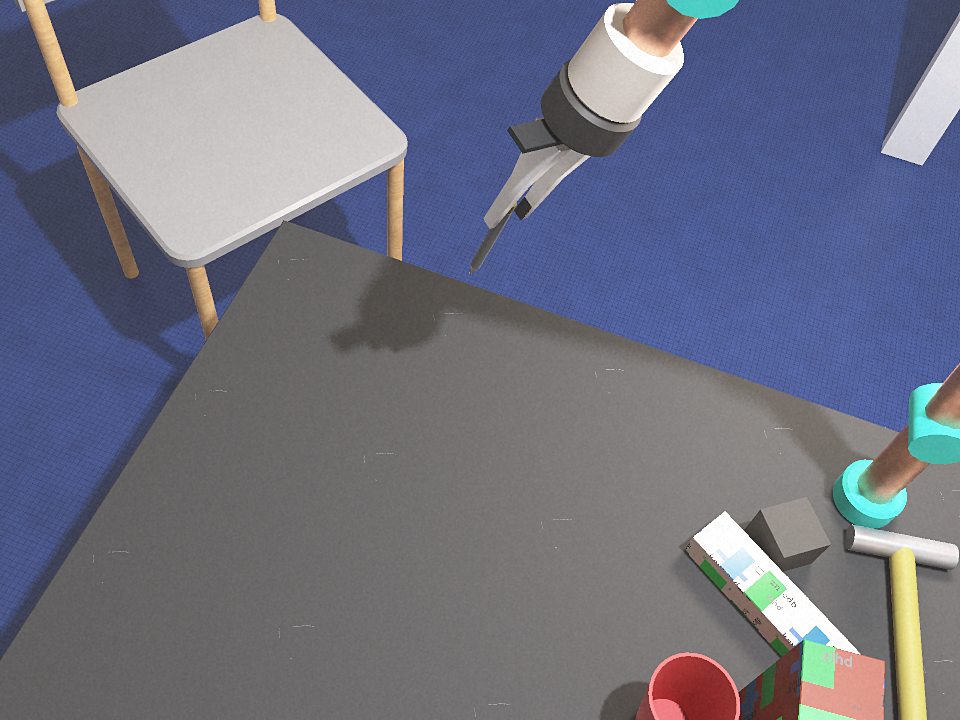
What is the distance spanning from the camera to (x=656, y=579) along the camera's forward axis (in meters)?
1.000

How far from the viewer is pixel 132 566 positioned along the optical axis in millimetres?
963

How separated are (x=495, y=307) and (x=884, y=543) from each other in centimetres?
50.4

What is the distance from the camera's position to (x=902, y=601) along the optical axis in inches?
38.75

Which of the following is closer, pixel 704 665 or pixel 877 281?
pixel 704 665

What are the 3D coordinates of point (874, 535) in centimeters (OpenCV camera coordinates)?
(41.5, 18.5, 101.8)

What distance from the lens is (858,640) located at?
3.224ft

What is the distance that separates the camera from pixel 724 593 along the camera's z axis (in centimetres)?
99.6

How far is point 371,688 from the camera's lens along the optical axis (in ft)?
3.014

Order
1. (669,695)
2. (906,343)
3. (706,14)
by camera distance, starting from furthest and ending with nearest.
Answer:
(906,343) → (669,695) → (706,14)

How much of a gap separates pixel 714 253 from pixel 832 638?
4.235ft

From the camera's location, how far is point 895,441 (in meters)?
0.963

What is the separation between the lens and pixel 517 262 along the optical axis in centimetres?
206.2

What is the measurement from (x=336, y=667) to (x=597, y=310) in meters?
1.216

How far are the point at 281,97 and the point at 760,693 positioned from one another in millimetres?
1213

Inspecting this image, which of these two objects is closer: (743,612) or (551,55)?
(743,612)

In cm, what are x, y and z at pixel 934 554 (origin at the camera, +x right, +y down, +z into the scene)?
(47.6, 20.4, 101.4)
